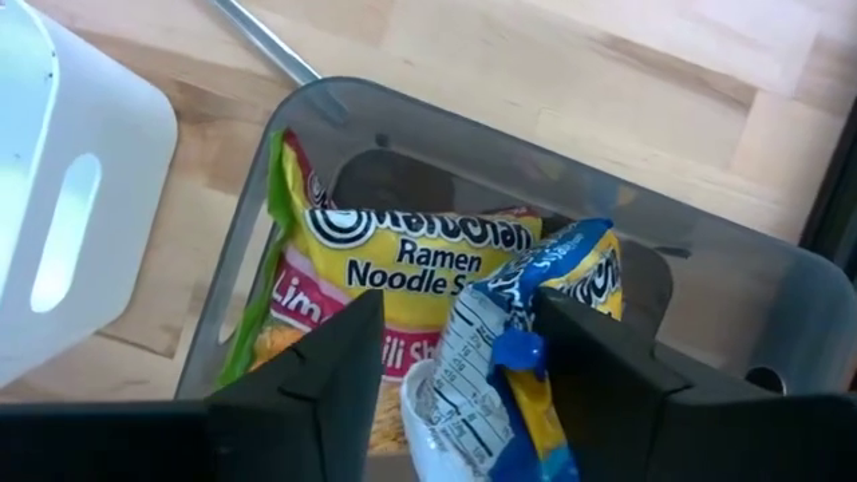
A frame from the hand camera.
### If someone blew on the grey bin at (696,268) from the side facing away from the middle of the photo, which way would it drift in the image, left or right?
left

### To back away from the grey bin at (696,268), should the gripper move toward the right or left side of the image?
left

